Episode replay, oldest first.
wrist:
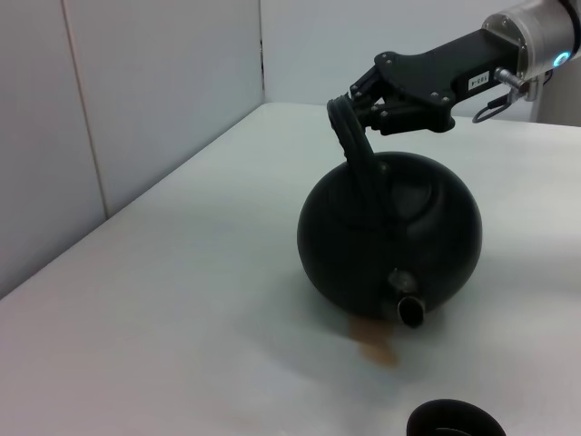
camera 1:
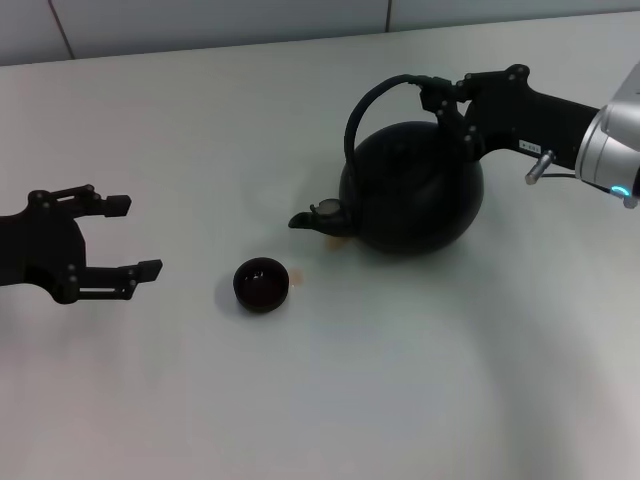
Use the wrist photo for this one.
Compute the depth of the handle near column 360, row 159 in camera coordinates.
Close to 35.4 centimeters.
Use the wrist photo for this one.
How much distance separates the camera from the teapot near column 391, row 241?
It's roughly 35.7 centimeters from the lens.
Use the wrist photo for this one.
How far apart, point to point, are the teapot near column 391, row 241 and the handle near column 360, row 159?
I get 5.6 centimeters.
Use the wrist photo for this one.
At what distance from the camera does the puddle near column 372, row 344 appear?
Roughly 39.2 centimeters.
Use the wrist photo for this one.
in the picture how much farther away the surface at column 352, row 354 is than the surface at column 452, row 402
My estimate is 8.3 centimeters.
